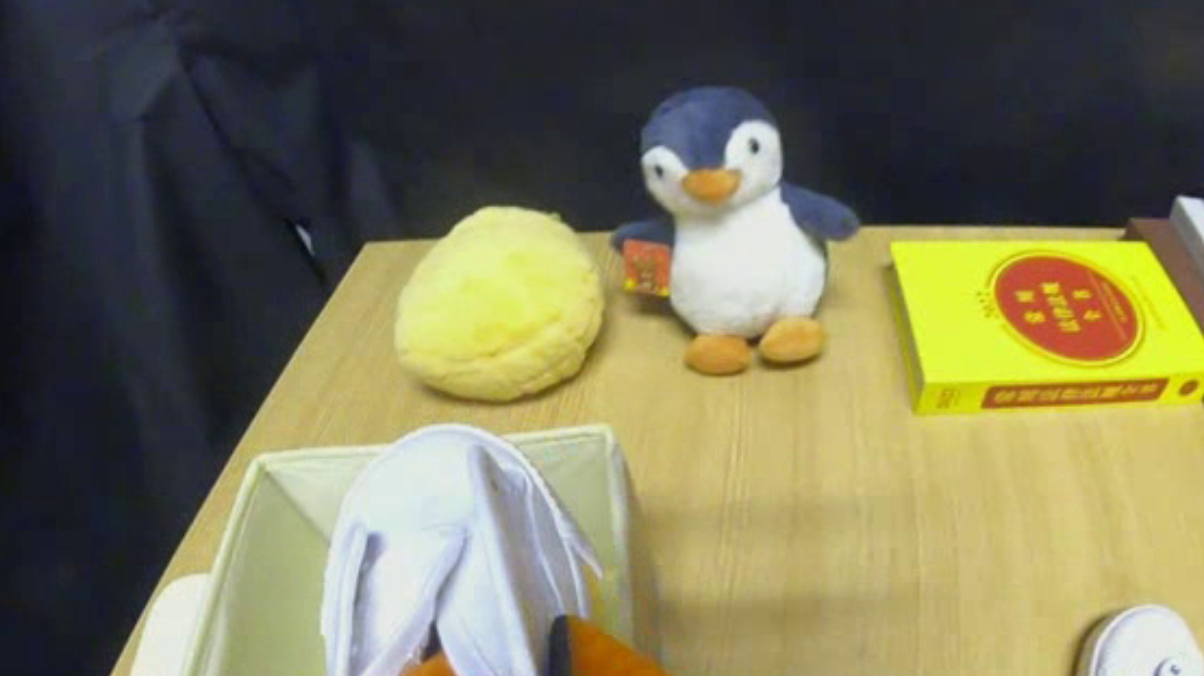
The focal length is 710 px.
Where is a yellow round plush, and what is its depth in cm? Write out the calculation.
Pixel: (503, 296)
Edges: (417, 263), (588, 349)
Apparent size = √((588 - 417)² + (349 - 263)²) = 191 px
True size ≈ 15.1 cm
Distance = focal length · true size / apparent size = 710 · 15.1 / 191 = 56.1 cm
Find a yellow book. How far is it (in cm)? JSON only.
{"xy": [1044, 318], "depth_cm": 45.3}
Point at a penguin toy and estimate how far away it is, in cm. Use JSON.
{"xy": [744, 231], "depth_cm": 50.0}
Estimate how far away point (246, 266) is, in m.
1.020
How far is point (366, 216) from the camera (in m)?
1.059
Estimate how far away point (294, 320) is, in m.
1.119
